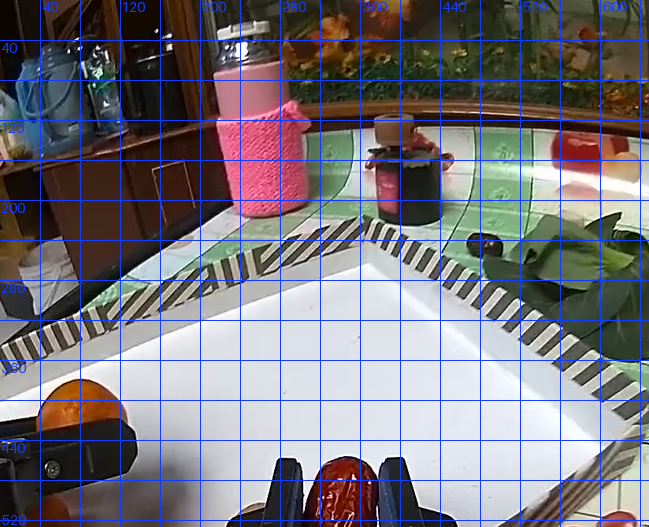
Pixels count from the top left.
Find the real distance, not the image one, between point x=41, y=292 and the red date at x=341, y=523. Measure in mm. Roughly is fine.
1946 millimetres
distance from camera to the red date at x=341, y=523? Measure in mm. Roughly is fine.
104 millimetres
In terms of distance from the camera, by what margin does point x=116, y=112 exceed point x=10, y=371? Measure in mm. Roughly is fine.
1183 millimetres
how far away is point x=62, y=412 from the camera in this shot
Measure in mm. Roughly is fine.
141 millimetres
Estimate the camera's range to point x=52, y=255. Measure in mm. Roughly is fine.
1736 millimetres
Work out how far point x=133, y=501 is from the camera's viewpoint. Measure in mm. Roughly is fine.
179 millimetres
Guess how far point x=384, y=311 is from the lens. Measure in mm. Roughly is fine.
286 millimetres
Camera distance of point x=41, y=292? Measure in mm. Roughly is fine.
1695 millimetres
